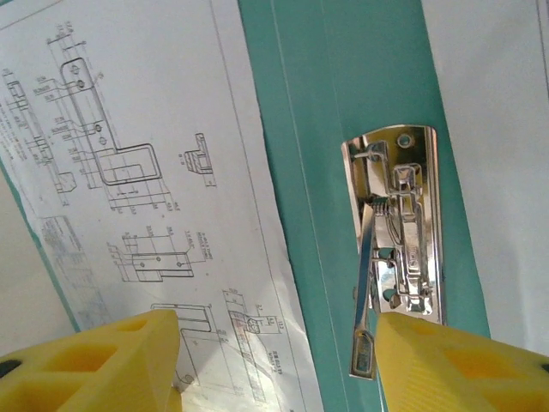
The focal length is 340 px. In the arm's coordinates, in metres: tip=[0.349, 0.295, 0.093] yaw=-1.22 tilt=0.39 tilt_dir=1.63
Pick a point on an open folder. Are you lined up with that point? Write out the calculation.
Open folder: at (326, 103)
Going straight down, the gripper lands at: (336, 224)
Offset right in the picture ~ -0.009 m
Offset up in the picture ~ 0.055 m
Picture right, in the arm's axes = (cos(yaw), sin(yaw)) = (cos(-1.22), sin(-1.22)) = (0.344, -0.939)
Picture up, in the arm's axes = (-sin(yaw), cos(yaw)) = (0.939, 0.344)
Move = offset right * picture right + offset up * picture up = -0.009 * (0.344, -0.939) + 0.055 * (0.939, 0.344) = (0.049, 0.027) m
Goal = tip + move = (0.349, 0.295) + (0.049, 0.027) = (0.398, 0.322) m
Length of the move = sqrt(0.049**2 + 0.027**2) = 0.056 m
Lined up (within 0.02 m)? 0.056 >= 0.02, so no
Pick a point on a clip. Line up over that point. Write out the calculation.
Clip: at (399, 223)
Going straight down, the gripper lands at: (336, 224)
Offset right in the picture ~ 0.027 m
Offset up in the picture ~ 0.010 m
Picture right, in the arm's axes = (cos(yaw), sin(yaw)) = (cos(-1.22), sin(-1.22)) = (0.344, -0.939)
Picture up, in the arm's axes = (-sin(yaw), cos(yaw)) = (0.939, 0.344)
Move = offset right * picture right + offset up * picture up = 0.027 * (0.344, -0.939) + 0.010 * (0.939, 0.344) = (0.019, -0.022) m
Goal = tip + move = (0.349, 0.295) + (0.019, -0.022) = (0.368, 0.273) m
Length of the move = sqrt(0.019**2 + (-0.022)**2) = 0.029 m
Lined up before the move (within 0.02 m)? 0.029 >= 0.02, so no
